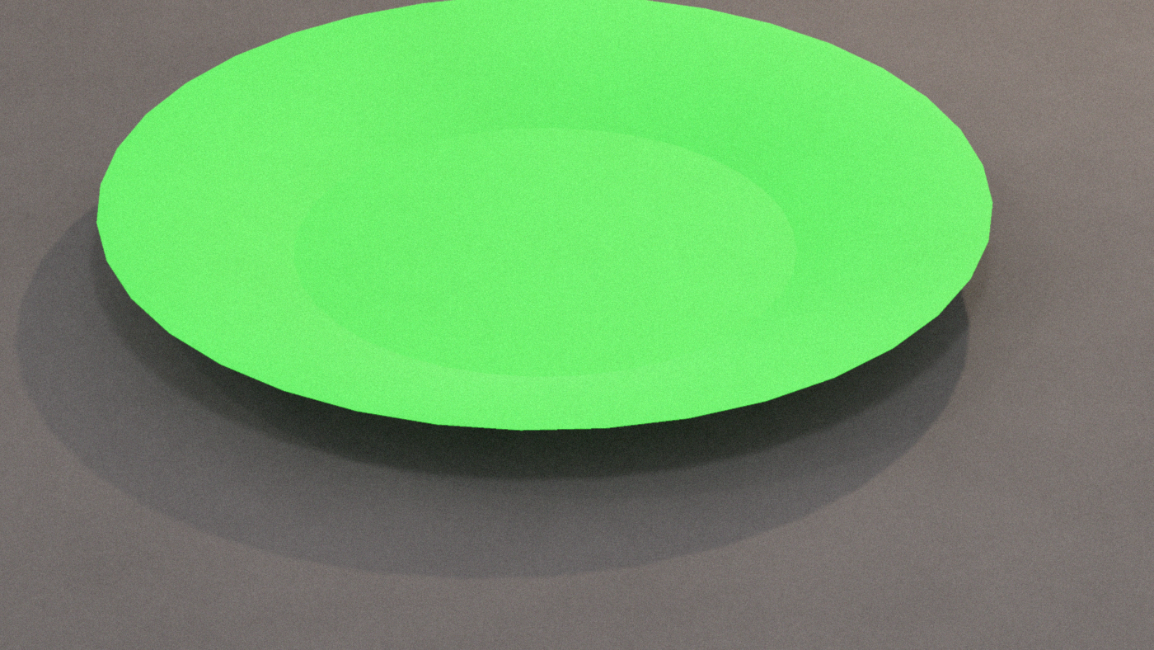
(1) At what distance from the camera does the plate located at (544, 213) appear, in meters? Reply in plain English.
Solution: Somewhere near 0.940 m.
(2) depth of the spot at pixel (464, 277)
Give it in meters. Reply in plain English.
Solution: Estimated at 0.916 m.
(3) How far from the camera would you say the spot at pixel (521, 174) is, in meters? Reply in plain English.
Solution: Looks like 0.954 m.
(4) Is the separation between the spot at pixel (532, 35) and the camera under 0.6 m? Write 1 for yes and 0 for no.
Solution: 0
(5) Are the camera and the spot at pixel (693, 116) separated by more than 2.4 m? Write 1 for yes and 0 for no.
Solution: 0
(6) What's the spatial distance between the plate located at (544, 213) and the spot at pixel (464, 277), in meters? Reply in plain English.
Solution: About 0.031 m.
